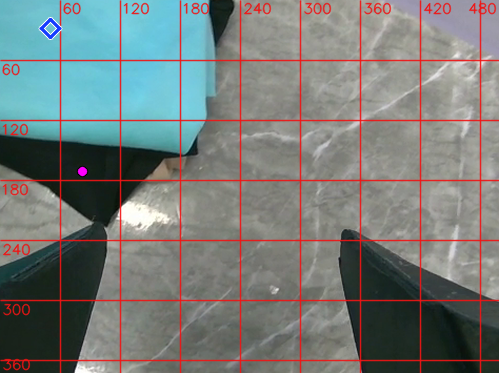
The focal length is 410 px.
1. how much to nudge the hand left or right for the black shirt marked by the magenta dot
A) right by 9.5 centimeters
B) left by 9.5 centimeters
B)
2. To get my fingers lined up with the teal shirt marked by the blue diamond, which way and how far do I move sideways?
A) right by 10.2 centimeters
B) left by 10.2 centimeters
B)
